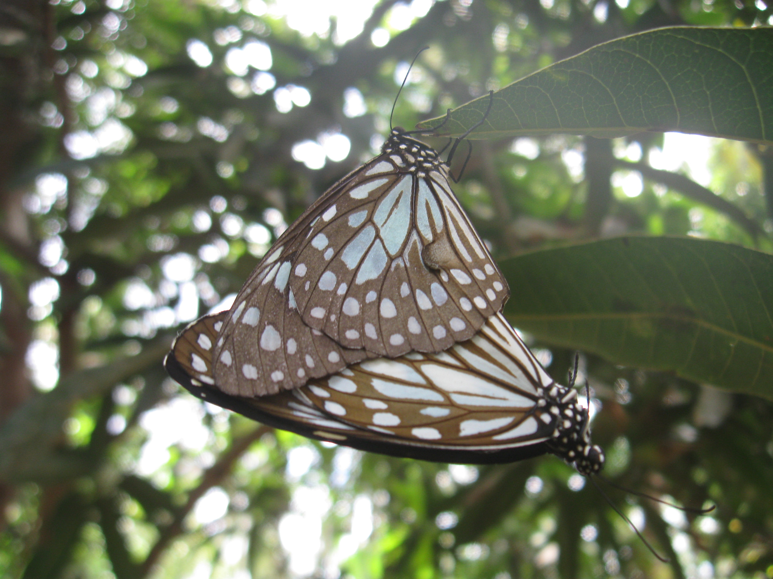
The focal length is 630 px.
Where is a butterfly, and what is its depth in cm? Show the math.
Position in the image: (418, 401)
Opposite edges: (168, 371), (585, 420)
Size in pixels = √((585 − 168)² + (420 − 371)²) = 420 px
Real size ≈ 5.4 cm
Distance = focal length × real size ÷ size in pixels = 630 × 5.4 ÷ 420 = 8.1 cm
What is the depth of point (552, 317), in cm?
9.6
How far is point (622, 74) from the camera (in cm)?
7.0
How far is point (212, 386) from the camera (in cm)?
8.5
